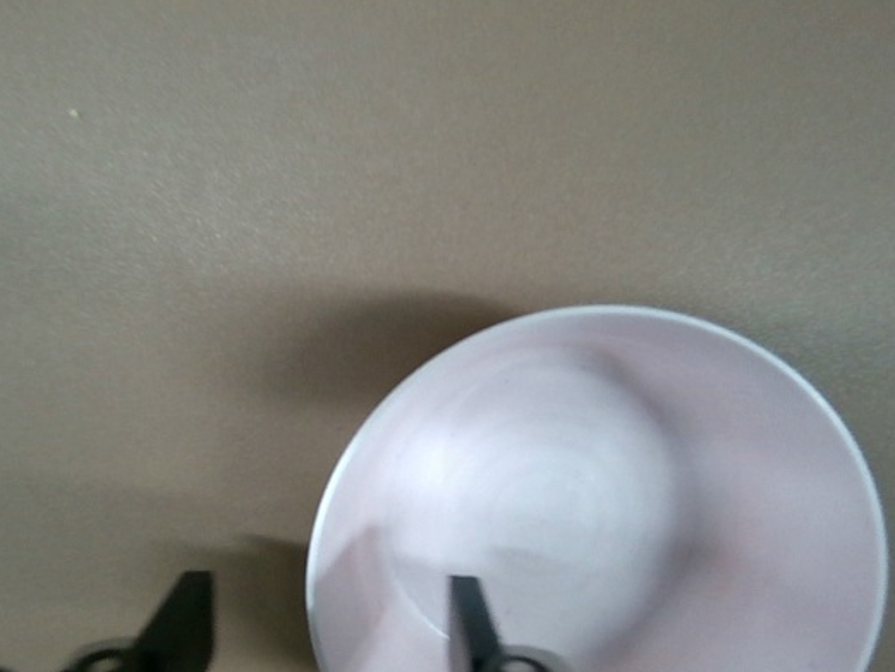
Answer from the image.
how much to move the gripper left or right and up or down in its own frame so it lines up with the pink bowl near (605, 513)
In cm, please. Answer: 7.4 cm right; 2.5 cm up
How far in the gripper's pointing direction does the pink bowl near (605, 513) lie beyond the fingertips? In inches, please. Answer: 0.7 in
